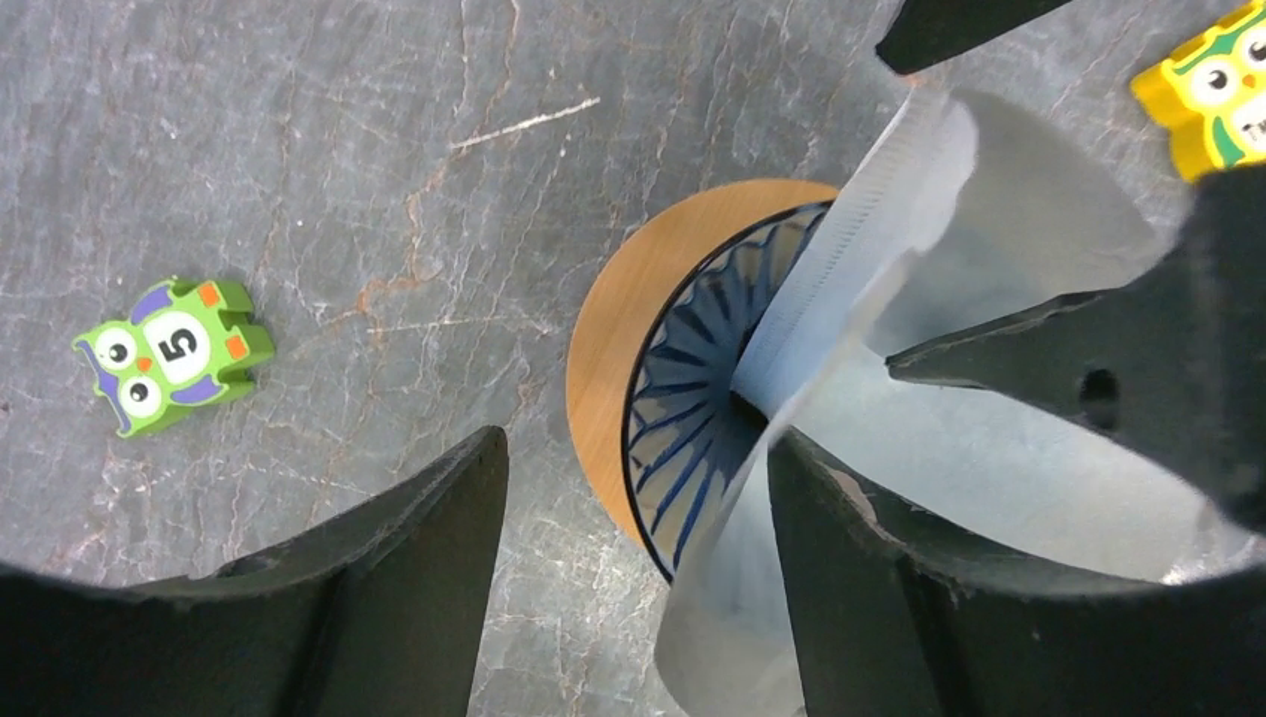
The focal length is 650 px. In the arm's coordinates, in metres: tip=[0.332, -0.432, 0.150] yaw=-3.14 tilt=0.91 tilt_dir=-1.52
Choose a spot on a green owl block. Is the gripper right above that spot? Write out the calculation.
Green owl block: at (173, 357)
Spot straight below the gripper: (655, 411)
Offset right in the picture ≈ -0.204 m
Offset up in the picture ≈ 0.024 m
Picture right, in the arm's axes = (cos(yaw), sin(yaw)) = (cos(-3.14), sin(-3.14)) = (-1.000, -0.002)
Picture up, in the arm's axes = (-sin(yaw), cos(yaw)) = (0.002, -1.000)
Move = offset right * picture right + offset up * picture up = -0.204 * (-1.000, -0.002) + 0.024 * (0.002, -1.000) = (0.204, -0.024) m
New position = tip + move = (0.332, -0.432) + (0.204, -0.024) = (0.536, -0.456) m
Length of the move = sqrt(0.204^2 + (-0.024)^2) = 0.205 m
Lined up (within 0.02 m)? 0.205 >= 0.02, so no
